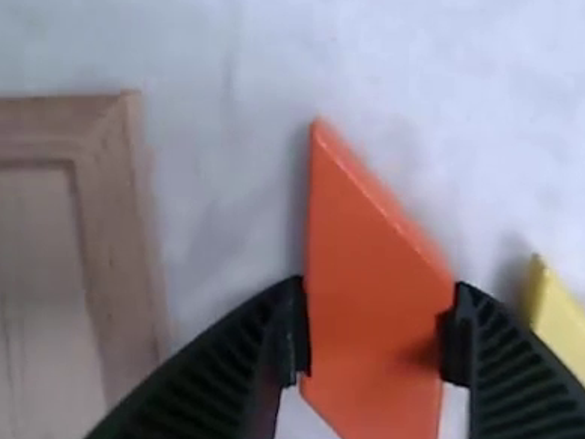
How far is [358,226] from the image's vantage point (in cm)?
11.8

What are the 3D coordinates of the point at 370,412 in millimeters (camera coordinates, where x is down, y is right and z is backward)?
(37, 15, -131)

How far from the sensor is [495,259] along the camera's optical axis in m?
0.120

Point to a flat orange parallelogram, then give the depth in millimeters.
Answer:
[364, 271], 120 millimeters

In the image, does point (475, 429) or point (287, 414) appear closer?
point (475, 429)

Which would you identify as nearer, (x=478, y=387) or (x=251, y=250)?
(x=478, y=387)

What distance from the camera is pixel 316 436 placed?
0.455 feet

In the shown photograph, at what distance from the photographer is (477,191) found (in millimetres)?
117

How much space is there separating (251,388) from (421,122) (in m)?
0.051

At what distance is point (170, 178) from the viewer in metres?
0.125

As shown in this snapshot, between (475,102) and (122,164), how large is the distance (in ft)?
0.204

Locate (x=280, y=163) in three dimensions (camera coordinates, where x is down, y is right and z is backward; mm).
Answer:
(-10, -2, -120)

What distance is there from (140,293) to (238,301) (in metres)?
0.018

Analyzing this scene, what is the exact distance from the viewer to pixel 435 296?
4.72 inches

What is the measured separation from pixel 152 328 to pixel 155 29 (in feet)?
0.183

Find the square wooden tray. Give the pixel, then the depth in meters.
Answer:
[119, 214], 0.126 meters

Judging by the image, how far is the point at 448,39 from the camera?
108mm

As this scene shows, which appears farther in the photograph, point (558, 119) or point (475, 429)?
point (558, 119)

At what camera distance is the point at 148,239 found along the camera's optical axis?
0.419 feet
